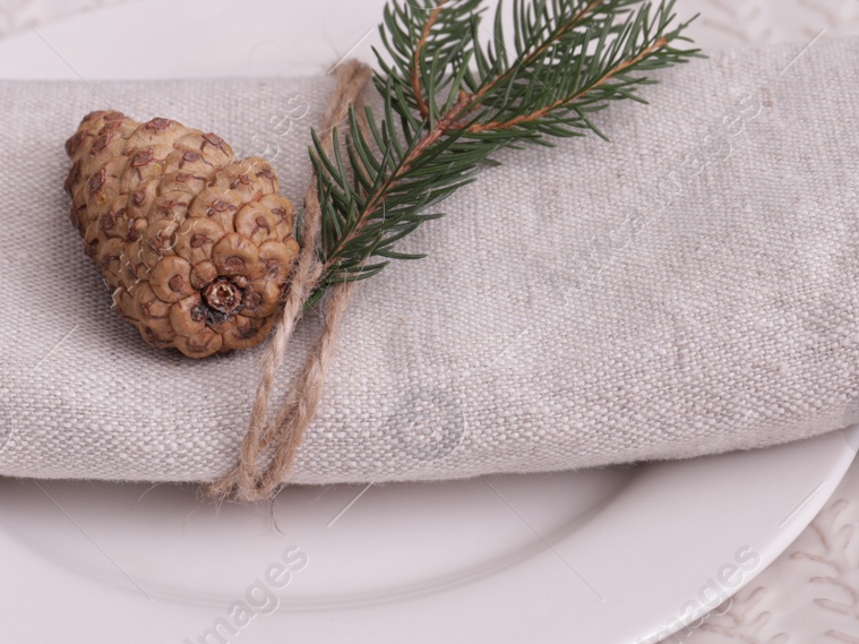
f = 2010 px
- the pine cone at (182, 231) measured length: 4.9 cm
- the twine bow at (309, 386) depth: 34.5 cm
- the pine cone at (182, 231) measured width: 3.4 cm
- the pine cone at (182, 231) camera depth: 34.3 cm
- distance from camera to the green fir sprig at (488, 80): 37.6 cm
